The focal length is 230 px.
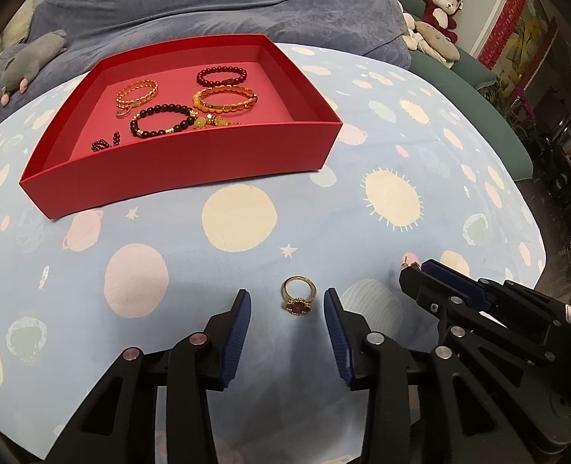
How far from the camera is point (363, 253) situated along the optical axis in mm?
161

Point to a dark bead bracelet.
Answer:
(160, 120)

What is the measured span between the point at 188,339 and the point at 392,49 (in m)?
1.301

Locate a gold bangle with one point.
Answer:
[225, 99]

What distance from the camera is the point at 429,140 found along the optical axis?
27.2cm

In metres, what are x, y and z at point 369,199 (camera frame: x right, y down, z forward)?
(0.071, -0.027, 0.187)

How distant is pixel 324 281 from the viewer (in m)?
0.146

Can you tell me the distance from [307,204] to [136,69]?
0.311m

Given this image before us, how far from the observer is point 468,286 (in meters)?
0.107

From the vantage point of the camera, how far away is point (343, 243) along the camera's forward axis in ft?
0.532

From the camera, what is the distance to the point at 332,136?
0.157 m

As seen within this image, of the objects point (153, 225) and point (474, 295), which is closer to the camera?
point (474, 295)

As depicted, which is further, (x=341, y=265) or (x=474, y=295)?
(x=341, y=265)

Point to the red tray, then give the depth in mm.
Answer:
[195,178], 153 mm

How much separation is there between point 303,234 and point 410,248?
0.092 meters

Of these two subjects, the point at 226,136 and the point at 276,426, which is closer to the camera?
the point at 276,426

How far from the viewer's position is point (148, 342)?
0.345 feet

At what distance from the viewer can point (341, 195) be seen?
184 mm

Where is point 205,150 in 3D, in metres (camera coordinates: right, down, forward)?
(-0.050, -0.051, 0.134)

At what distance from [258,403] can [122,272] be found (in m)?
0.113
